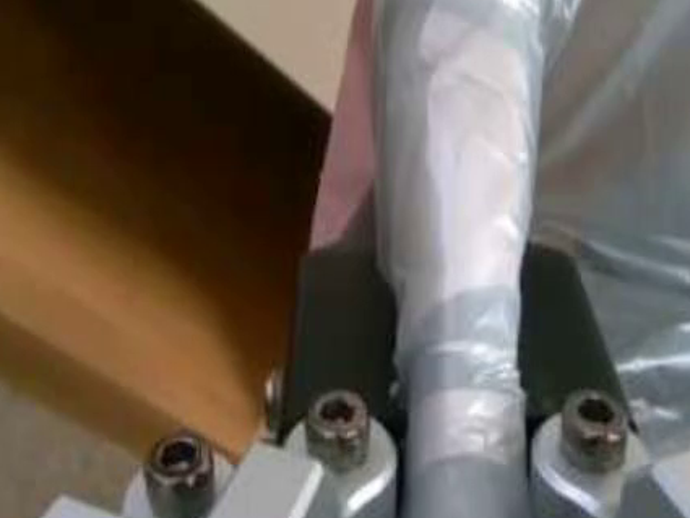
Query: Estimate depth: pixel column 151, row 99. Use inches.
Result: 23.6
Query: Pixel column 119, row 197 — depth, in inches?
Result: 21.3
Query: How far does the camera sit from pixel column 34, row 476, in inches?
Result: 19.2
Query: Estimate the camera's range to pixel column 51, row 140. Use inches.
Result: 20.4
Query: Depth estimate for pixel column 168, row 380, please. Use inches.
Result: 20.0
